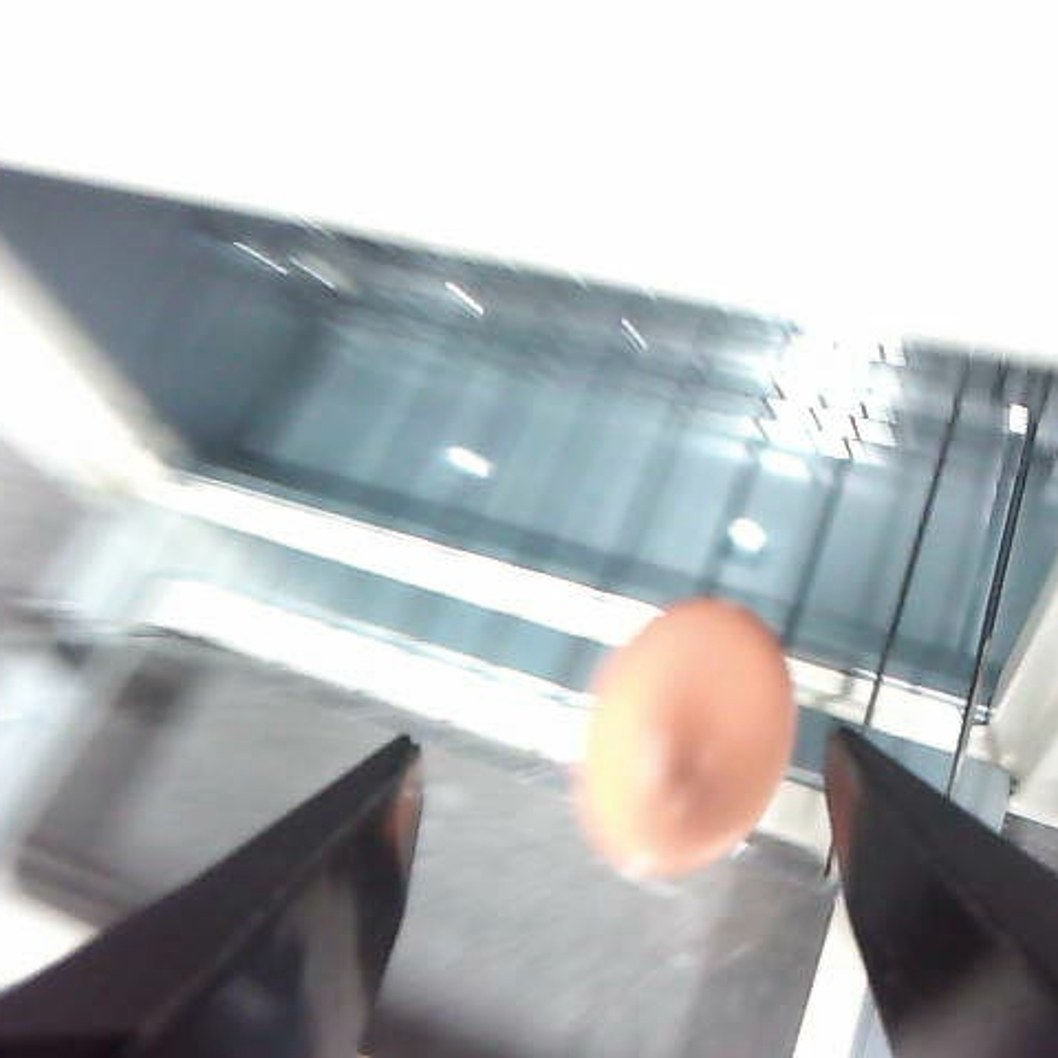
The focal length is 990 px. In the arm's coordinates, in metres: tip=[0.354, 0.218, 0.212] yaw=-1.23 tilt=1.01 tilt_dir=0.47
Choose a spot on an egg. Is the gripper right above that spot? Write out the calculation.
Egg: pixel (688, 741)
Going straight down, the gripper lands at: (760, 1027)
Error right in the picture ≈ -0.004 m
Error up in the picture ≈ 0.041 m
Picture right, in the arm's axes = (cos(yaw), sin(yaw)) = (cos(-1.23), sin(-1.23)) = (0.334, -0.942)
Picture up, in the arm's axes = (-sin(yaw), cos(yaw)) = (0.942, 0.334)
Move = error right × picture right + error up × picture up = -0.004 × (0.334, -0.942) + 0.041 × (0.942, 0.334) = (0.037, 0.017) m
Target = tip + move = (0.354, 0.218) + (0.037, 0.017) = (0.391, 0.235) m
Distance to move = √(0.037² + 0.017²) = 0.041 m
Lined up (within 0.02 m)? 0.041 ≥ 0.02, so no
